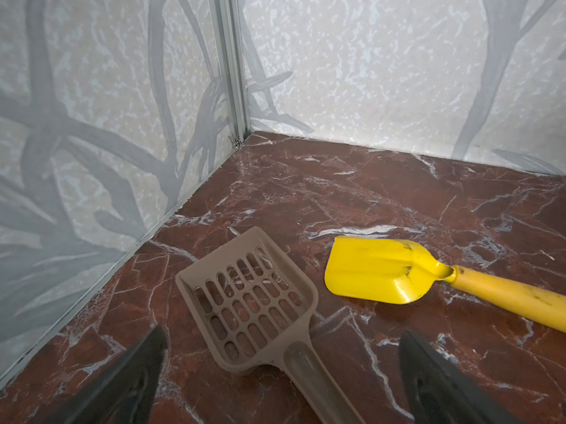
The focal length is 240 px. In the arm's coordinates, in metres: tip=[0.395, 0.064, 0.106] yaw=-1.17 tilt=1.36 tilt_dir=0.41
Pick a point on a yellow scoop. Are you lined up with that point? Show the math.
Yellow scoop: at (388, 270)
Going straight down, the gripper lands at: (284, 418)
Gap right in the image ≈ 0.090 m
Gap up in the image ≈ 0.085 m
Image right, in the arm's axes = (cos(yaw), sin(yaw)) = (cos(-1.17), sin(-1.17)) = (0.390, -0.921)
Image up, in the arm's axes = (-sin(yaw), cos(yaw)) = (0.921, 0.390)
Move = gap right × image right + gap up × image up = 0.090 × (0.390, -0.921) + 0.085 × (0.921, 0.390) = (0.113, -0.050) m
New position = tip + move = (0.395, 0.064) + (0.113, -0.050) = (0.508, 0.014) m
Distance to move = √(0.113² + (-0.050)²) = 0.124 m
Lined up (within 0.02 m)? 0.124 ≥ 0.02, so no
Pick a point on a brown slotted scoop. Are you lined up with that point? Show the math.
Brown slotted scoop: at (249, 294)
Going straight down, the gripper lands at: (284, 418)
Gap right in the image ≈ -0.029 m
Gap up in the image ≈ 0.082 m
Image right, in the arm's axes = (cos(yaw), sin(yaw)) = (cos(-1.17), sin(-1.17)) = (0.390, -0.921)
Image up, in the arm's axes = (-sin(yaw), cos(yaw)) = (0.921, 0.390)
Move = gap right × image right + gap up × image up = -0.029 × (0.390, -0.921) + 0.082 × (0.921, 0.390) = (0.064, 0.059) m
New position = tip + move = (0.395, 0.064) + (0.064, 0.059) = (0.459, 0.123) m
Distance to move = √(0.064² + 0.059²) = 0.087 m
Lined up (within 0.02 m)? 0.087 ≥ 0.02, so no
